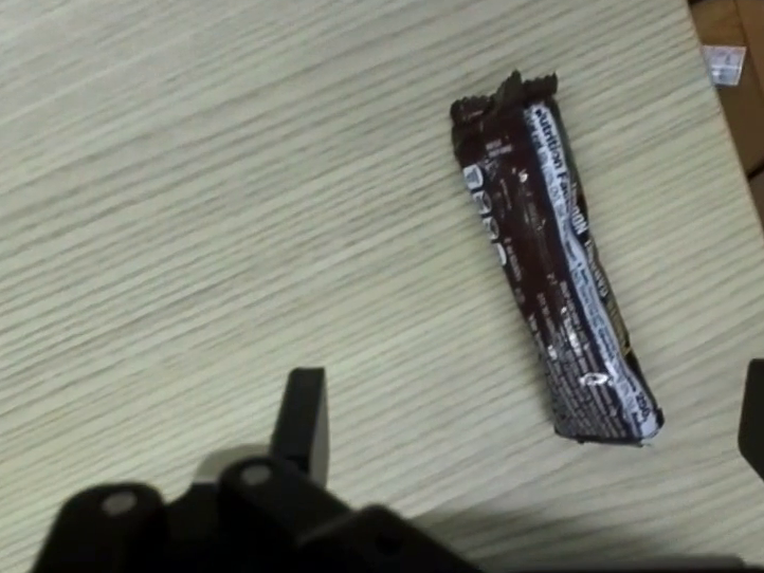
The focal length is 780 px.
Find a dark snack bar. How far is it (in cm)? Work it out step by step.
Pixel: (512, 150)
Endpoints: (497, 90), (608, 441)
Size in pixels = sqrt((608 - 497)^2 + (441 - 90)^2) = 368 px
Real size ≈ 11.6 cm
Depth = focal length * real size / size in pixels = 780 * 11.6 / 368 = 24.6 cm
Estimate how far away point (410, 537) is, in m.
0.094
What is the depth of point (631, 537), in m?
0.288
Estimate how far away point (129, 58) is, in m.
0.242
